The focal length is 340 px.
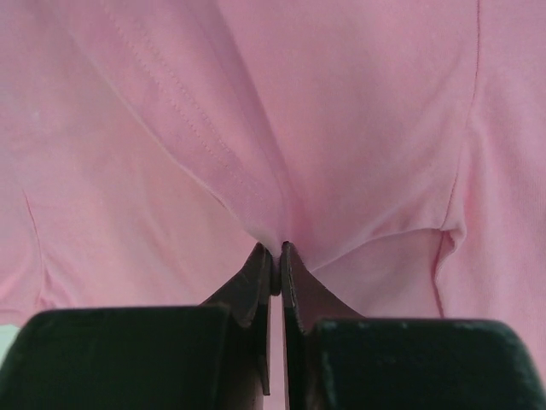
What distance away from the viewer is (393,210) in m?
0.153

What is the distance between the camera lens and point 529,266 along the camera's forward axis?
0.148 metres

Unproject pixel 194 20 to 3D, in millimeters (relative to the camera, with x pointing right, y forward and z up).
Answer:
(-37, 143, 82)

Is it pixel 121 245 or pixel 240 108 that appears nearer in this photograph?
pixel 240 108

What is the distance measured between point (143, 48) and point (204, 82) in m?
0.031

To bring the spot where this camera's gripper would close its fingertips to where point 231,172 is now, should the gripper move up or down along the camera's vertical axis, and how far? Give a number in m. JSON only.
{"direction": "up", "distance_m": 0.035}

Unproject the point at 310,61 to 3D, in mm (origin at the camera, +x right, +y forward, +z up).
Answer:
(13, 143, 64)

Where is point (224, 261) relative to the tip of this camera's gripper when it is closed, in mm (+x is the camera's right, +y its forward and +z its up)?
(-28, 28, -9)

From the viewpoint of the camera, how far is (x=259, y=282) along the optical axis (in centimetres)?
9.8

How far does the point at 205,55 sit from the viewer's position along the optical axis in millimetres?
144

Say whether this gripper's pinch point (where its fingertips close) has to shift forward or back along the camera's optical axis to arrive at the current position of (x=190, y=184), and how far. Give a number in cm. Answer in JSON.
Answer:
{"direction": "forward", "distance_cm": 2.0}

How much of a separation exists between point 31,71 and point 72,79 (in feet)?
0.077

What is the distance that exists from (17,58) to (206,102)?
109 millimetres

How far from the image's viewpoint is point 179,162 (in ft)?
0.523

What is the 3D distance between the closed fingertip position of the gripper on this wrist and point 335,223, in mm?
32

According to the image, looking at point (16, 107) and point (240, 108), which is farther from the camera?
point (16, 107)

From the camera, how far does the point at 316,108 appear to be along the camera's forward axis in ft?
0.486

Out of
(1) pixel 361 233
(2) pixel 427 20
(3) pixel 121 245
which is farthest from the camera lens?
(3) pixel 121 245

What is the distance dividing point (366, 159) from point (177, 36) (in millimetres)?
98

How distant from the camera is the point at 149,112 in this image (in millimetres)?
152

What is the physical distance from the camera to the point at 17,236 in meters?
0.201

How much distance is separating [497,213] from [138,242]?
0.178 meters

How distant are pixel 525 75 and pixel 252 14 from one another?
11.3 cm

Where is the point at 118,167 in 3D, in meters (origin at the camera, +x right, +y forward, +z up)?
(-0.085, 0.175, 0.022)

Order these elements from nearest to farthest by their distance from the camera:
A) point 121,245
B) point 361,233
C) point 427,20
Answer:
point 427,20 < point 361,233 < point 121,245

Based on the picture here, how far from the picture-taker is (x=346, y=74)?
0.466 ft

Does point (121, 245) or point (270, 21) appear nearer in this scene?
point (270, 21)
